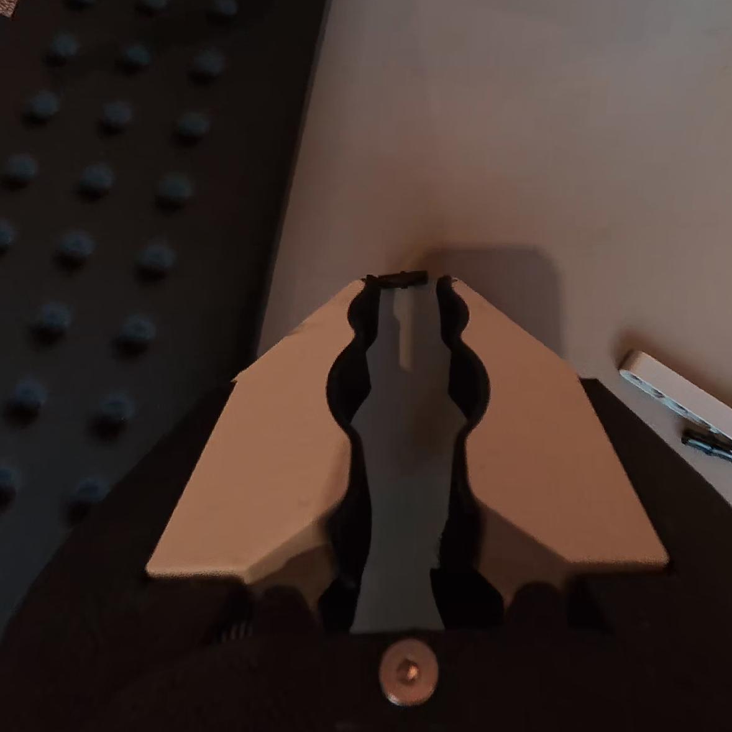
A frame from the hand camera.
Please tell me the depth of the point at x=634, y=673 as seen from the camera. Report lengths in cm.
Roughly 5.0 cm.
Verify: the grey table at x=628, y=147 has smaller depth from the camera than the point at x=454, y=655. Return a boolean.
False
how far away is the black studded board at x=112, y=115 from the grey table at x=628, y=147
Report lengths in cm.
~16.8 cm
